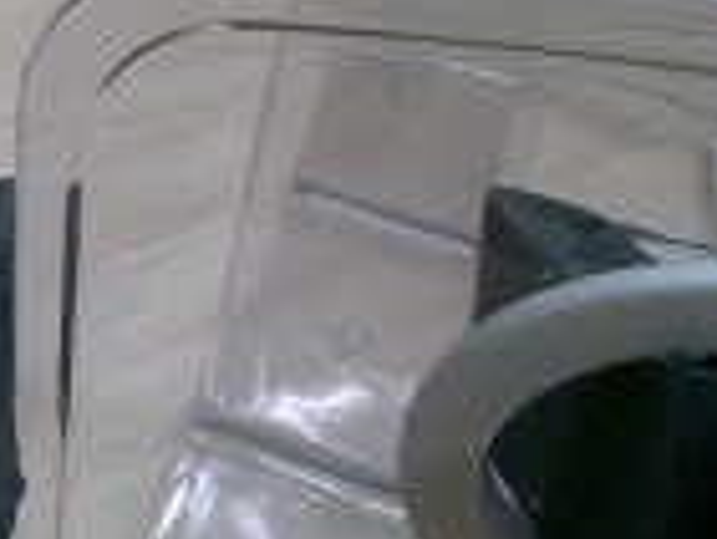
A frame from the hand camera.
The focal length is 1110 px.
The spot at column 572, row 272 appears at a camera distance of 8.3 cm.
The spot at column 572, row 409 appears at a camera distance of 8.8 cm.
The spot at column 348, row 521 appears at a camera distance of 21.1 cm.
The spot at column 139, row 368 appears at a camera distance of 22.6 cm.
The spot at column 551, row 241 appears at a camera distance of 8.7 cm.
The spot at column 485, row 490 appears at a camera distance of 9.1 cm.
